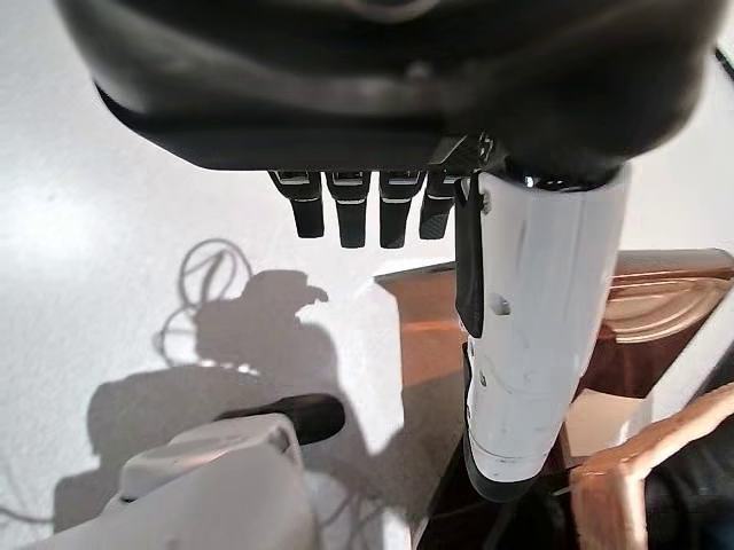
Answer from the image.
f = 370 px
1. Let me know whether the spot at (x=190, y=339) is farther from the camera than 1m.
no
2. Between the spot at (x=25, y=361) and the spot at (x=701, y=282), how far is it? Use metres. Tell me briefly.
About 0.762m apart.
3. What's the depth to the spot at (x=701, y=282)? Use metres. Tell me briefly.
0.376m or so.
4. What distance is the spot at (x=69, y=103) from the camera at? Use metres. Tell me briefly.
Close to 0.530m.
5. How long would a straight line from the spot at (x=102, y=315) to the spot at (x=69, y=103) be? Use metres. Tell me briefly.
Somewhere around 0.313m.
